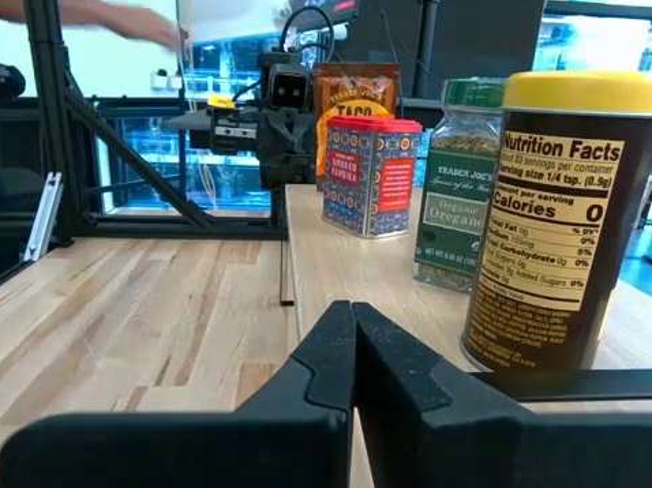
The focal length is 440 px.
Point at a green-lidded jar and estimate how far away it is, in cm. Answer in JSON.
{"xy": [464, 138], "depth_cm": 21.6}
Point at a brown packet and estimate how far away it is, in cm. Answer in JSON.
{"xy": [355, 86], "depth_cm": 39.8}
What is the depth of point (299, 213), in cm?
37.4
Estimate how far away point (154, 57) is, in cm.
311.6
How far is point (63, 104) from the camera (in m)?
0.671
